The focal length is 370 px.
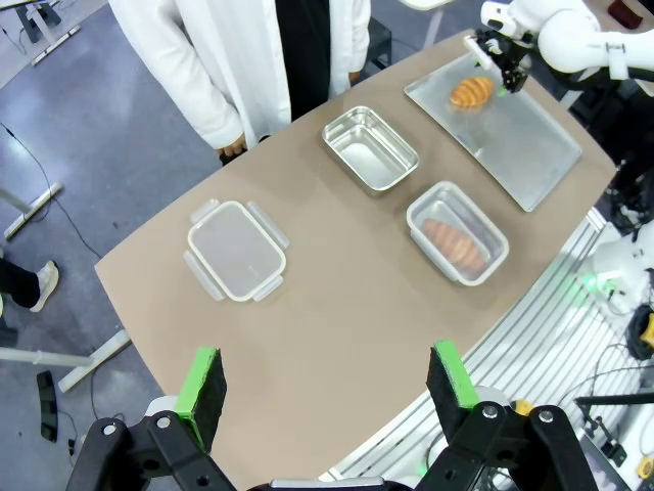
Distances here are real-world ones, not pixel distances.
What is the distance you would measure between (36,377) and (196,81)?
1.746 m

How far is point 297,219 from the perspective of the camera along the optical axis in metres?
0.716

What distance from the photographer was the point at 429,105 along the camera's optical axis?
0.812 meters

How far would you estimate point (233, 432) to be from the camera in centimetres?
59.3

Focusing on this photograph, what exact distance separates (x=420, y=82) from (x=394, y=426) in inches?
31.25

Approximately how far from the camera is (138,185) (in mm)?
1709

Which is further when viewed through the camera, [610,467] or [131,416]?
[131,416]

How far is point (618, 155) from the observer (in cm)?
166.4

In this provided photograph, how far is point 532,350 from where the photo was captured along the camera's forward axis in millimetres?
780

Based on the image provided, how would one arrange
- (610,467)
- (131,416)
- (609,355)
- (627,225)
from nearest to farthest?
1. (610,467)
2. (609,355)
3. (131,416)
4. (627,225)

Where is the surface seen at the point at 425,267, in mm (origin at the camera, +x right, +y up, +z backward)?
(189, -31, -692)

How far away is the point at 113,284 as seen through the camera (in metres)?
0.668

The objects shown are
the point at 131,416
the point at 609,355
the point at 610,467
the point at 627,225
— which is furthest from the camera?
the point at 627,225

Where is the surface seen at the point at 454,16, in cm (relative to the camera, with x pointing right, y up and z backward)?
(91.4, 167.7, -218.1)

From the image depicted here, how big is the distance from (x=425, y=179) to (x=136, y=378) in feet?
4.769

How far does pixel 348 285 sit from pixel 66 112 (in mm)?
2316

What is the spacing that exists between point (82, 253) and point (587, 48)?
2063mm

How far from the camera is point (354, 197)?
28.83 inches

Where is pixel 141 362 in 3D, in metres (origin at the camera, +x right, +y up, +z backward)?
(-0.826, -0.497, -1.463)

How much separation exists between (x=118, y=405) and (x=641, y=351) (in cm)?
200.2

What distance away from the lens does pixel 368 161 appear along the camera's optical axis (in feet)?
2.484

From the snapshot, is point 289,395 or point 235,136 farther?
point 235,136

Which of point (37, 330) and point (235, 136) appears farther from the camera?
point (37, 330)
